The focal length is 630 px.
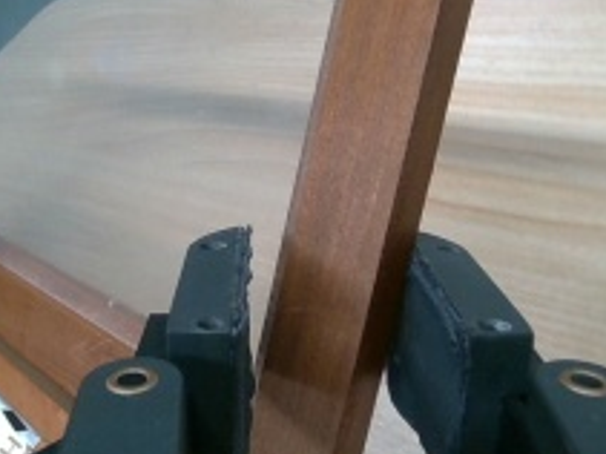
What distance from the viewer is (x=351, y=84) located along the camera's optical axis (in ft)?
0.300

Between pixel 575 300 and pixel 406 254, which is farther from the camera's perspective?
pixel 575 300

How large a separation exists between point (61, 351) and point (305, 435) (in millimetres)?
87

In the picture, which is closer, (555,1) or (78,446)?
(78,446)

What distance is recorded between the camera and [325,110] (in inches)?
3.70

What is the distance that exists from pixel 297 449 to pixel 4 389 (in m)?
0.093

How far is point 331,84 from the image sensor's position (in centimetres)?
9.4

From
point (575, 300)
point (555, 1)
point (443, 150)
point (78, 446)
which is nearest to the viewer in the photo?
point (78, 446)

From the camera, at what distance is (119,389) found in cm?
6.7

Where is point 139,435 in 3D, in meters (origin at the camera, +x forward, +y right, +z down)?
(0.060, -0.016, 0.021)

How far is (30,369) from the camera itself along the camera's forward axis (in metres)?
0.156

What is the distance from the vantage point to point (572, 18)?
225 mm

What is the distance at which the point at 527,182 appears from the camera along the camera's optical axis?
189 mm

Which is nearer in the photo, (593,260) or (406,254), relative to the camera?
(406,254)

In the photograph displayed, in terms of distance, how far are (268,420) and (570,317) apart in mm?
96

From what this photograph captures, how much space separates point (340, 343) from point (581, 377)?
3.1cm

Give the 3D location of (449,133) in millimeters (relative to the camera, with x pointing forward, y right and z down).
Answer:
(215, 49, -32)

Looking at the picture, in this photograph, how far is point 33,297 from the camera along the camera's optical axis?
6.62 inches

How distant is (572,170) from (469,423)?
0.130m

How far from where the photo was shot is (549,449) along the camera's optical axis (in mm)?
64

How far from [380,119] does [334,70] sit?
12mm

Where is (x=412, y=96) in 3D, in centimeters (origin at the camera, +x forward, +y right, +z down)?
(8.5, 1.4, -1.7)

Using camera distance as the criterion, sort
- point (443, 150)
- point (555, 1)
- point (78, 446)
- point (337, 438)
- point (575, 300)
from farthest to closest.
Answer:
point (555, 1)
point (443, 150)
point (575, 300)
point (337, 438)
point (78, 446)
